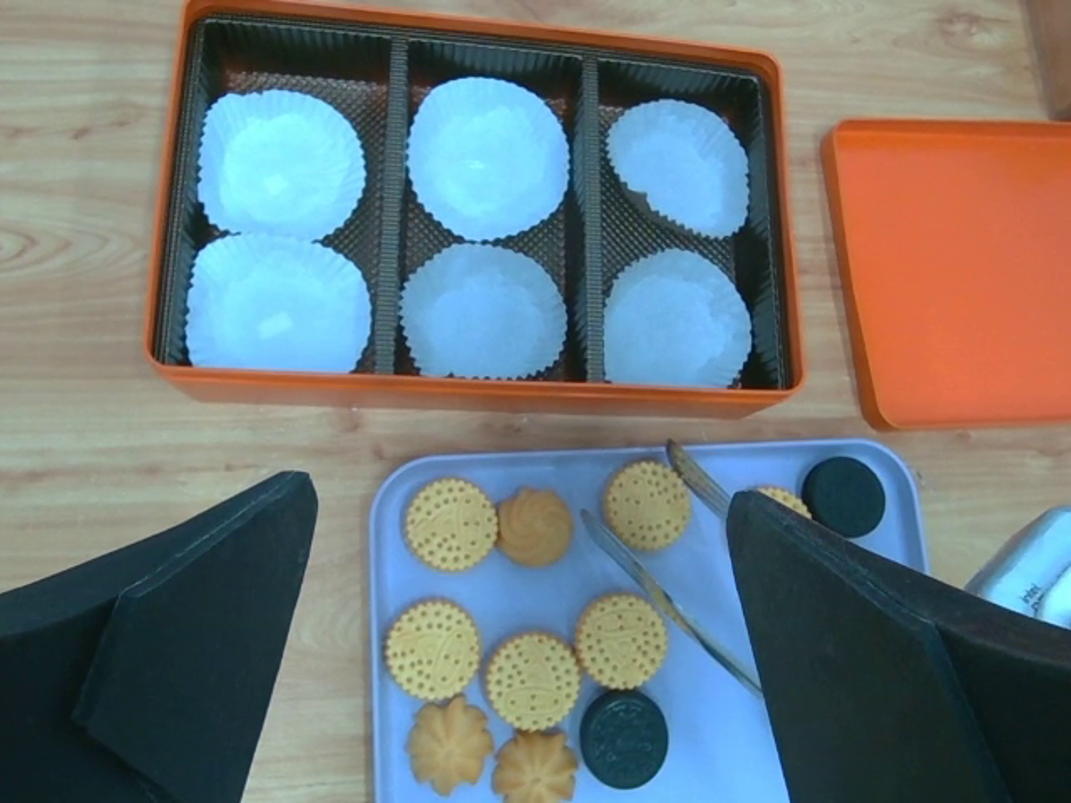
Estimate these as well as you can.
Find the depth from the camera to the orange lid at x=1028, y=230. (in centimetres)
47.5 cm

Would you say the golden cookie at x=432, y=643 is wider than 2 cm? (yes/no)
Yes

